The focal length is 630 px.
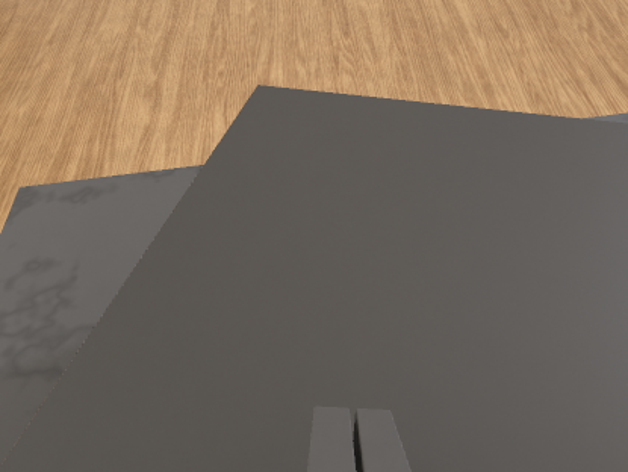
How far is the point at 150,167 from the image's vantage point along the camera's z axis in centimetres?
136.2

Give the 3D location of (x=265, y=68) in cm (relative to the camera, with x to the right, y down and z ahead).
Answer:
(-12.2, -42.0, 157.2)

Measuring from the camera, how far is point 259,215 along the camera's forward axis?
0.158 metres

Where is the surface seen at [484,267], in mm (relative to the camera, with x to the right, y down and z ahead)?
(37, 7, 140)

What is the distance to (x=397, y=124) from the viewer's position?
0.176 metres

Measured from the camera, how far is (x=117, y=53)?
1.714 metres

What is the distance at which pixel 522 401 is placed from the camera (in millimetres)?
118

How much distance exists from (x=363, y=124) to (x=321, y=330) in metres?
0.069

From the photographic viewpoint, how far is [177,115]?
58.28 inches

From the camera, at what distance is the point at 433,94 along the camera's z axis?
1419 millimetres

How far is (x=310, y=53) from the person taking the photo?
1.594 m
